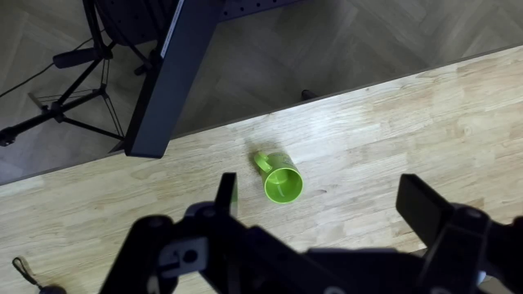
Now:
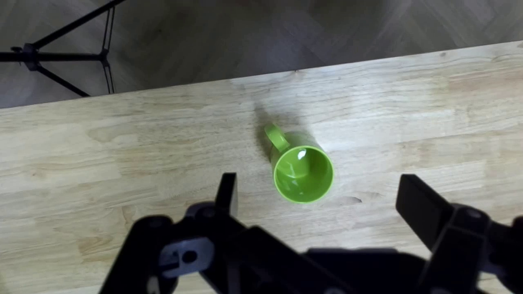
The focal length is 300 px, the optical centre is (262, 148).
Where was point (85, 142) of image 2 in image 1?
[129, 181]
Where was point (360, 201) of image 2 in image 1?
[325, 191]
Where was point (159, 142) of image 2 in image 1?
[182, 173]
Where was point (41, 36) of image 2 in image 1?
[43, 78]
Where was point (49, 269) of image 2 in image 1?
hidden
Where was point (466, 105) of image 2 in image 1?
[388, 119]
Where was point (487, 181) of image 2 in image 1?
[409, 165]
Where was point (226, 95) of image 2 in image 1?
[224, 136]
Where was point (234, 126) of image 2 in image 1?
[232, 155]
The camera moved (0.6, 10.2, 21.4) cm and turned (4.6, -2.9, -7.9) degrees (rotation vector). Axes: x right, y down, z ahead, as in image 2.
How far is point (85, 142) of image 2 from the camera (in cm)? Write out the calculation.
Same point in image 1: (129, 181)
Lens distortion: small
Corrected for the turn = (129, 181) rotated by (-4.6, 2.9, 7.9) degrees = (141, 187)
Disparity in x = 141 − 85 = 56 px
Pixels from centre = 141 − 262 = -121 px
Depth = (focal length × move right − pixels from centre × move ahead) / disparity = (300 × 0.6 − (-121) × 21.4) / 56 = (180 − (-2589.4)) / 56 = 2769.4 / 56 = 49.5 cm
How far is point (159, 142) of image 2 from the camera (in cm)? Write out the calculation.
Same point in image 1: (182, 173)
Lens distortion: small
Corrected for the turn = (182, 173) rotated by (-4.6, 2.9, 7.9) degrees = (193, 187)
Disparity in y = 187 − 142 = 45 px
Pixels from centre = 187 − 148 = 39 px
Depth = (focal length × move down − pixels from centre × move ahead) / disparity = (300 × 10.2 − 39 × 21.4) / 45 = (3060 − 834.6) / 45 = 2225.4 / 45 = 49.5 cm
